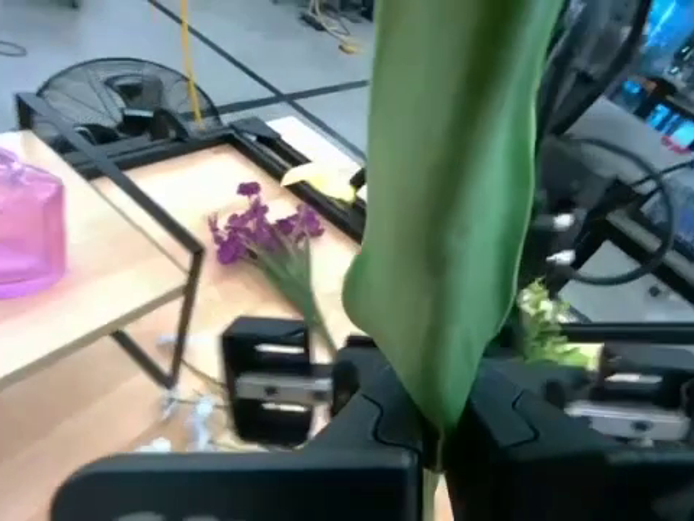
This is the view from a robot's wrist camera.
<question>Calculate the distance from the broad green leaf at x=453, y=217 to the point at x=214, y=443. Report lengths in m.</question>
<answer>0.409 m</answer>
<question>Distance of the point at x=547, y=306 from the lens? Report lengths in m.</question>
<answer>0.480 m</answer>
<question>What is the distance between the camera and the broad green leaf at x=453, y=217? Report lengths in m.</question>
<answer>0.064 m</answer>
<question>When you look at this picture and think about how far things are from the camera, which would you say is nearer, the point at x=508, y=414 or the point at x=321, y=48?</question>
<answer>the point at x=508, y=414</answer>
